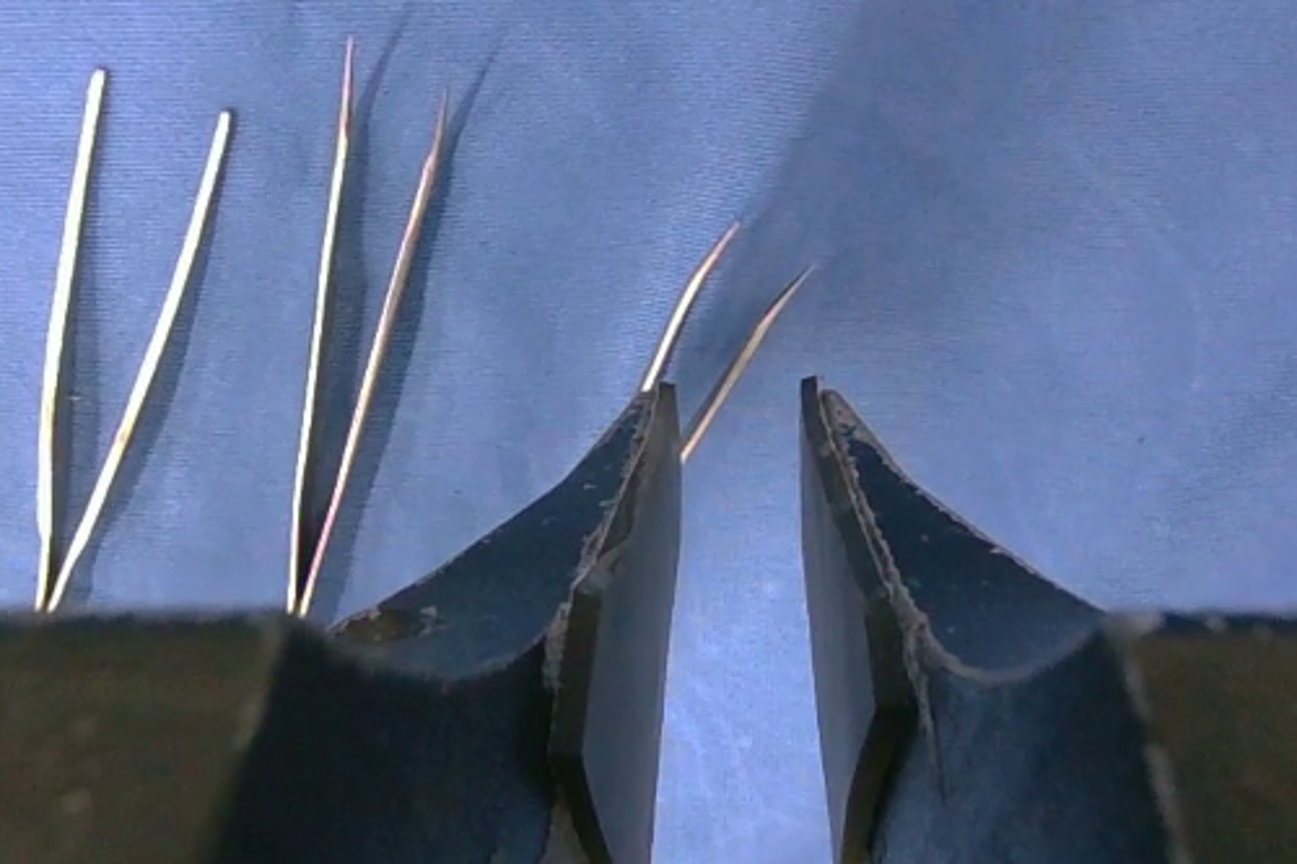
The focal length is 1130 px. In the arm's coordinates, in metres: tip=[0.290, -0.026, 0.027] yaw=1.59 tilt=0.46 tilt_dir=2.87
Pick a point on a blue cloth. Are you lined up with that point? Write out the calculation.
Blue cloth: pixel (1225, 11)
Going straight down, the gripper lands at: (722, 353)
Error right in the picture: about 0.068 m
Error up in the picture: about 0.049 m
Picture right, in the arm's axes = (cos(yaw), sin(yaw)) = (cos(1.59), sin(1.59)) = (-0.019, 1.000)
Picture up, in the arm's axes = (-sin(yaw), cos(yaw)) = (-1.000, -0.019)
Move = error right * picture right + error up * picture up = 0.068 * (-0.019, 1.000) + 0.049 * (-1.000, -0.019) = (-0.050, 0.067) m
Target = tip + move = (0.290, -0.026) + (-0.050, 0.067) = (0.240, 0.041) m
Distance to move = sqrt((-0.050)^2 + 0.067^2) = 0.084 m
Lined up (within 0.02 m)? 0.084 >= 0.02, so no
